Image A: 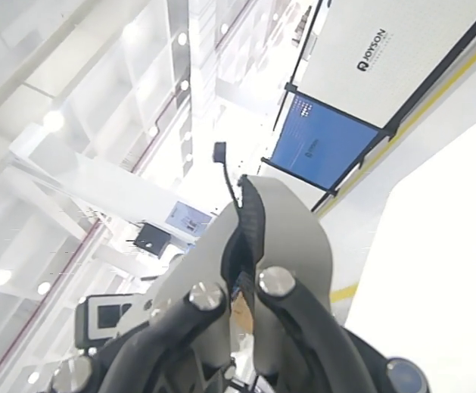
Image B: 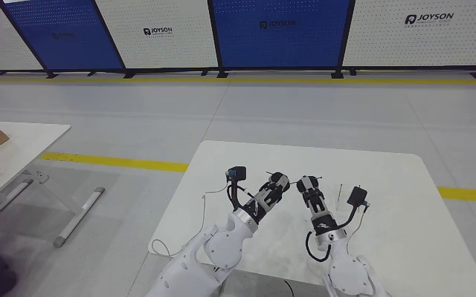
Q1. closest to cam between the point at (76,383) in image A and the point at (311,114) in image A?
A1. point at (76,383) in image A

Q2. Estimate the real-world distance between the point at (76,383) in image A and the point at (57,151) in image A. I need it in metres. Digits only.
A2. 3.77

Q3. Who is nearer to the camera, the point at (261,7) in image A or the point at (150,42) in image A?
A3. point at (150,42) in image A

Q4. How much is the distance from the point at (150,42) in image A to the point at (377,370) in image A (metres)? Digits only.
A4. 5.14

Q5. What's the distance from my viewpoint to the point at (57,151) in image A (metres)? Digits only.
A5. 3.41

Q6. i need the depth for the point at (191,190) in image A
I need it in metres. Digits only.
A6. 5.95

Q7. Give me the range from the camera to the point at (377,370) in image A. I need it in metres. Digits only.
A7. 0.07

